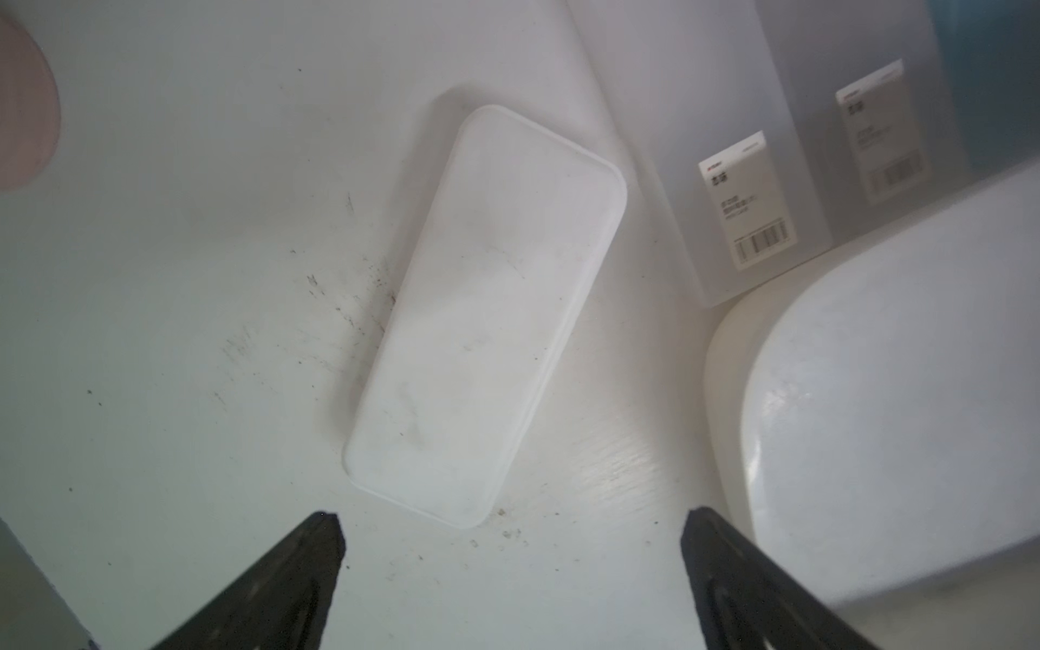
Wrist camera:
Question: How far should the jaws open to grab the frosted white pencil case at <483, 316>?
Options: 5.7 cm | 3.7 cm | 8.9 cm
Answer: 8.9 cm

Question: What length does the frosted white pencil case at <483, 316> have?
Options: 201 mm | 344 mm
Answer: 201 mm

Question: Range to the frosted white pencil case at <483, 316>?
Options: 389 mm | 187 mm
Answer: 187 mm

